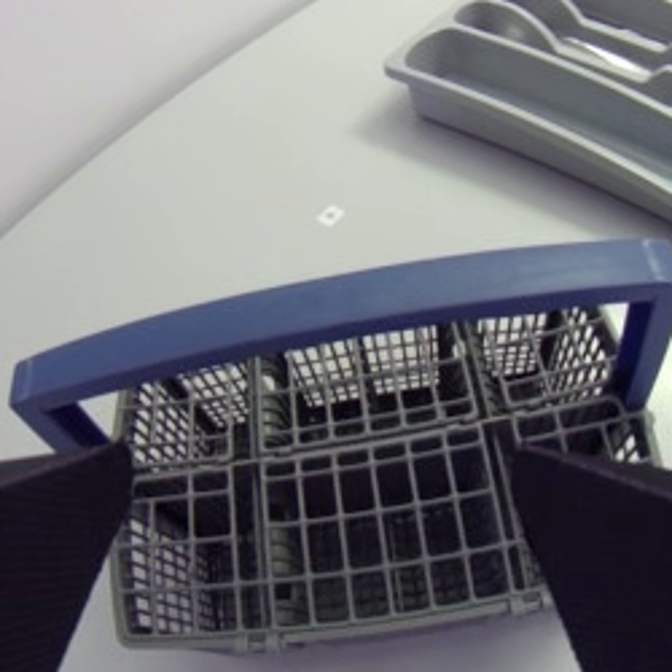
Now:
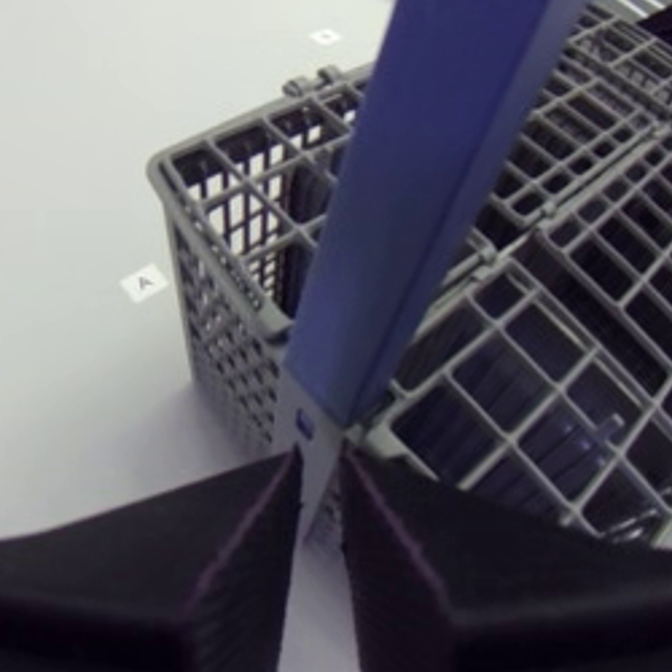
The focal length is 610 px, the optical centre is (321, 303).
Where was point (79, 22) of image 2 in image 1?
[120, 251]
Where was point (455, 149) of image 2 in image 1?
moved
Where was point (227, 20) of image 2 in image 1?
[243, 218]
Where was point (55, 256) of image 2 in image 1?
hidden
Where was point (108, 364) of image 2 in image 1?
hidden
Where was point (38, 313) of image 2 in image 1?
hidden
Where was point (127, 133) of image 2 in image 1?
hidden
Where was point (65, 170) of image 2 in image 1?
hidden
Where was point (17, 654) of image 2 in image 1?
on the gripper
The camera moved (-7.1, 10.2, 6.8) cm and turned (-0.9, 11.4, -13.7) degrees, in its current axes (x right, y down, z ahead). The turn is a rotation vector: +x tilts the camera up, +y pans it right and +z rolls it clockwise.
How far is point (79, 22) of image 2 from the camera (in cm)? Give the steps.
Match in image 1: (120, 251)
Lens distortion: too large to triangulate
Estimated depth ≈ 38.3 cm
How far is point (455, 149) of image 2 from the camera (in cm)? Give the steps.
Match in image 1: it moved, so can't triangulate
Estimated depth ≈ 6.3 cm
